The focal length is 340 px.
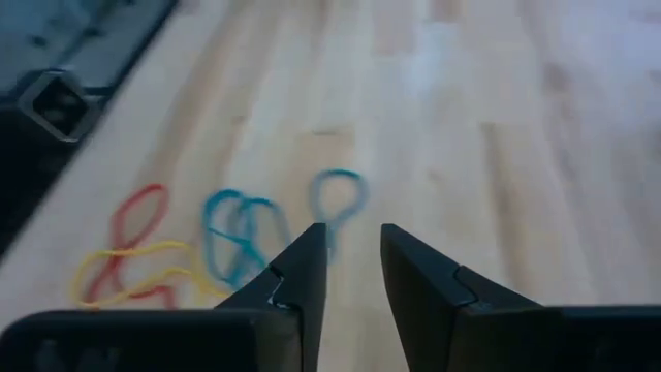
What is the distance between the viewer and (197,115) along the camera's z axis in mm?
284

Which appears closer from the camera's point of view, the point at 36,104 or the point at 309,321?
the point at 309,321

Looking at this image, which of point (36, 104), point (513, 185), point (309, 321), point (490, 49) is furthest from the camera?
point (490, 49)

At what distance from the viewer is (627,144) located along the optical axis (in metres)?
0.212

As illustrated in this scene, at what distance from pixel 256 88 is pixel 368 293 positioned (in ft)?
0.655

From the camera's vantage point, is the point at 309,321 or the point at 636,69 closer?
the point at 309,321

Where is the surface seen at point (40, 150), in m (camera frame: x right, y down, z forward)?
(-0.227, -0.027, 0.263)

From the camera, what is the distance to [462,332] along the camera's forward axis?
5.9cm

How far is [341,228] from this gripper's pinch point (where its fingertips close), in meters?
0.098

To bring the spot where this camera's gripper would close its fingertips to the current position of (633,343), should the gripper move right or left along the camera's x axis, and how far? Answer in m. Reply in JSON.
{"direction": "right", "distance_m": 0.022}

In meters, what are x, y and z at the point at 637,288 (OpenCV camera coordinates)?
(0.153, 0.052, 0.166)

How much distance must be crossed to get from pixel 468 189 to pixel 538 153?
0.055 meters

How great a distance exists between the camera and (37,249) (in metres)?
0.228

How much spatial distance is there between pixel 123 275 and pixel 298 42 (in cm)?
24.6

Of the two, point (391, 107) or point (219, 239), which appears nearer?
point (219, 239)

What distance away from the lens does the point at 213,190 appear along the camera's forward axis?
0.775ft

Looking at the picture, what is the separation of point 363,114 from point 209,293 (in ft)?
0.538

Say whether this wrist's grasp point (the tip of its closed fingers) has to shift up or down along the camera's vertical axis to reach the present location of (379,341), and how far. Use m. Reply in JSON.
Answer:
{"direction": "down", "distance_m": 0.060}

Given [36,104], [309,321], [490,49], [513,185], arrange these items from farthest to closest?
[490,49] → [36,104] → [513,185] → [309,321]

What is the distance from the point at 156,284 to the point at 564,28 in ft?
1.215

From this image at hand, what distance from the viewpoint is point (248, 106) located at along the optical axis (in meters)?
0.282

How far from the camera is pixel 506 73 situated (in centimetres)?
26.3

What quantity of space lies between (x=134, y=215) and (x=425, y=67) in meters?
0.249

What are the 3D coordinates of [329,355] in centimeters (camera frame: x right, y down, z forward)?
(0.0, 8.5, 16.7)

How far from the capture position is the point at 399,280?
0.088 metres

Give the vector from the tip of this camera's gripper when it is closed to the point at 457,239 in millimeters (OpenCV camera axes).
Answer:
(63, 13, 84)

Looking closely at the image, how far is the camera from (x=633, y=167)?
0.665 feet
